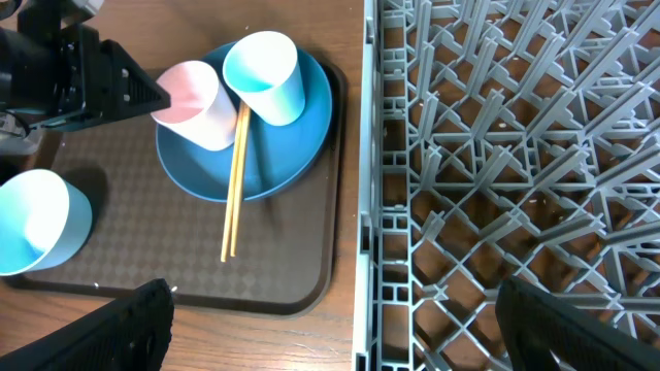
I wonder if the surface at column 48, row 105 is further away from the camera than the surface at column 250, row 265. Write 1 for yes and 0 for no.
0
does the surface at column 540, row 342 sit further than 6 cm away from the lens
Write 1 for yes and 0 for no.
1
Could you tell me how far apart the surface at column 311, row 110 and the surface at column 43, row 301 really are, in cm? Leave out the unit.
38.4
